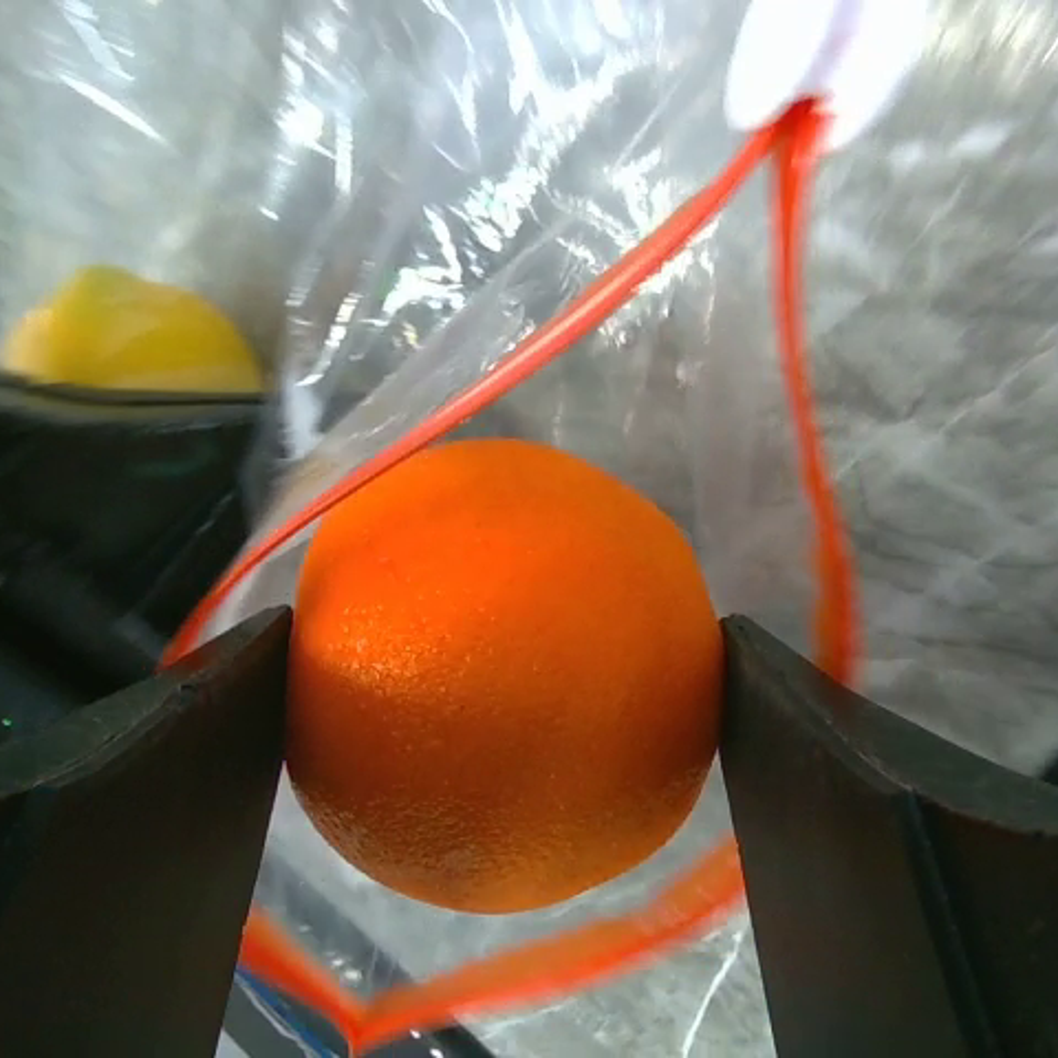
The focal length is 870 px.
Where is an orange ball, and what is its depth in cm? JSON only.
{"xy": [503, 695], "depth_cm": 11.8}
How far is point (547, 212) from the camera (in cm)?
18.8
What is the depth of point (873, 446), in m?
0.164
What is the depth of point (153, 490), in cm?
18.7
